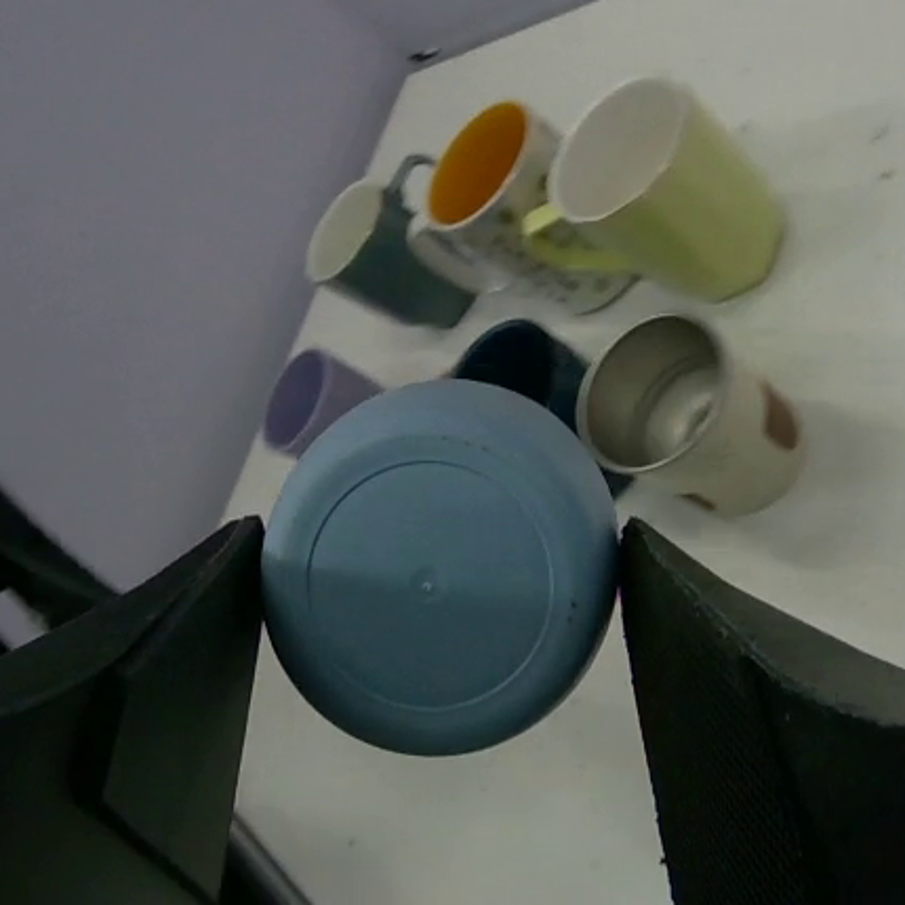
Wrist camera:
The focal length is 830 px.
How far from the camera would you say the lavender cup at (320, 388) is? 23.0 in
Compared to 1 in, is the light blue cup at (443, 537) wider? Reply YES or NO. YES
Let me know the depth of the light blue cup at (443, 537). 4.7 in
